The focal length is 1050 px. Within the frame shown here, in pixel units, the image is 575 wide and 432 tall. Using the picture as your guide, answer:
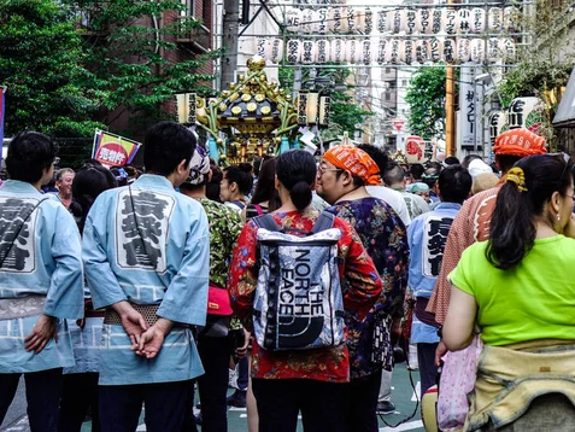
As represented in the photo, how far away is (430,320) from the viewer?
671 centimetres

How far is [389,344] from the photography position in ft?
20.1

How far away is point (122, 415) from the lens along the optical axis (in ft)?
16.9

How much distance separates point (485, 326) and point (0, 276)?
8.57ft

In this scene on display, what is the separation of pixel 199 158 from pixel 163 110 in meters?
21.5

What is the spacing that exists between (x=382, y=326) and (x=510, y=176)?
6.68 feet

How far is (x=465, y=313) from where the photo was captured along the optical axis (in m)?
4.10

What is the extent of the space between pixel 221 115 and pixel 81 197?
45.1ft

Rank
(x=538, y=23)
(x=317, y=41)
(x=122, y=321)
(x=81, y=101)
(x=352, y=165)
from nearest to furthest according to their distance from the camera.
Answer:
(x=122, y=321) < (x=352, y=165) < (x=81, y=101) < (x=538, y=23) < (x=317, y=41)

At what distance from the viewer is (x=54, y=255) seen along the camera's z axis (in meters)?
5.48

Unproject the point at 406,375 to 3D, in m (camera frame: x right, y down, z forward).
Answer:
(1.22, 1.63, 10.75)

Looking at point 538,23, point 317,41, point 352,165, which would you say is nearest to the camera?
point 352,165

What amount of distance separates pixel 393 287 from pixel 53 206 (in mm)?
2021

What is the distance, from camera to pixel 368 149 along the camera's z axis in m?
8.61

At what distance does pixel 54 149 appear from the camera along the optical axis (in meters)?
5.73

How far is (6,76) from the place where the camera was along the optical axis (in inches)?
740

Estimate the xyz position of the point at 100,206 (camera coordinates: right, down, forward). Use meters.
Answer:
(-0.93, -0.04, 5.20)

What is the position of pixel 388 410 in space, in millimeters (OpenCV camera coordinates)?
(846, 1627, 8809)

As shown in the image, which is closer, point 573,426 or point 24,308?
point 573,426

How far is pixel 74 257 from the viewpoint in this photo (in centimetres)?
549

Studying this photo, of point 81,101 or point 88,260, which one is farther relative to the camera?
point 81,101

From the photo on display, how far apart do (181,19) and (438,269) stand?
69.6ft
